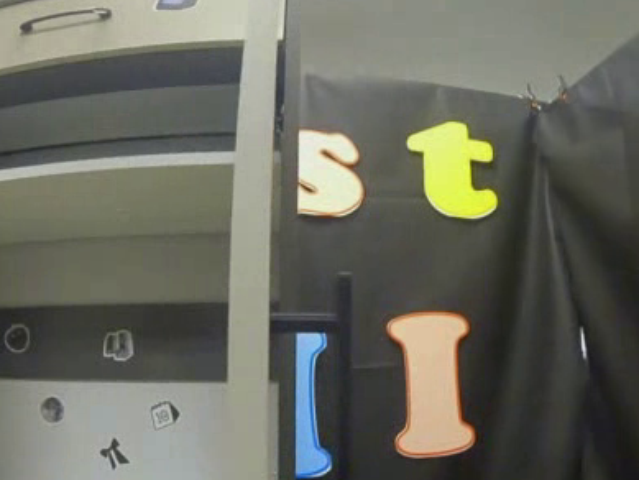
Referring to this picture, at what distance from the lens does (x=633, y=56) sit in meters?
0.489

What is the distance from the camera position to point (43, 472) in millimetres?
416

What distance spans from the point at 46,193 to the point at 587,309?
1.787 feet

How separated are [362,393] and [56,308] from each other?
1.074ft

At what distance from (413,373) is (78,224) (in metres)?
0.375

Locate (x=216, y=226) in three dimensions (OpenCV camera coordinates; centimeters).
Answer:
(-9.1, -1.6, 46.8)

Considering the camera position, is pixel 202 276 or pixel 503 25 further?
pixel 503 25

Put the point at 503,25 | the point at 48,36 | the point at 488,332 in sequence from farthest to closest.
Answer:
the point at 503,25 → the point at 488,332 → the point at 48,36

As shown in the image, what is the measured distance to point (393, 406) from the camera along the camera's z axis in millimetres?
519

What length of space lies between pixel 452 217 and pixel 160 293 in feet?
1.140

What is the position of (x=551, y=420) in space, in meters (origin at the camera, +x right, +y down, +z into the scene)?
(0.257, 0.208, 0.506)

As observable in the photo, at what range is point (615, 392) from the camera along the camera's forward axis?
46.1 cm

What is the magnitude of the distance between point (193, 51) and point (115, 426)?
37.6cm

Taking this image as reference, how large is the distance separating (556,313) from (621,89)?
307 mm

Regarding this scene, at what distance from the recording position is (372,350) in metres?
0.544

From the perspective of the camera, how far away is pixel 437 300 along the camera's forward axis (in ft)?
1.879

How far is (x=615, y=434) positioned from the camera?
444 mm

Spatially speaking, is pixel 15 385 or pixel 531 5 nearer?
pixel 15 385

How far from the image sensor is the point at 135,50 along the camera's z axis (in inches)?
14.90

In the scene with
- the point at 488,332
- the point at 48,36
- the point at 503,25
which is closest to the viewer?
the point at 48,36

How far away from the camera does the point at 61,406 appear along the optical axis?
0.440 m

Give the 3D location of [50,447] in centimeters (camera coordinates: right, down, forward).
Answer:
(-26.4, 21.2, 42.6)

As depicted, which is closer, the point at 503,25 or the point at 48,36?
the point at 48,36
